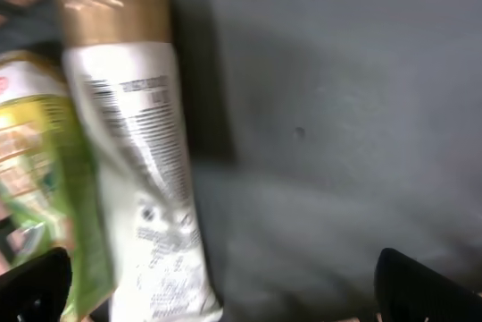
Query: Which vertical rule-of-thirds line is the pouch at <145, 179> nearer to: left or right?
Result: left
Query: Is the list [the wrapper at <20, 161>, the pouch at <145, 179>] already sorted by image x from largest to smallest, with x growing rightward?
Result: no
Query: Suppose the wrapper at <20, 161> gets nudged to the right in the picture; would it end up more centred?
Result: yes
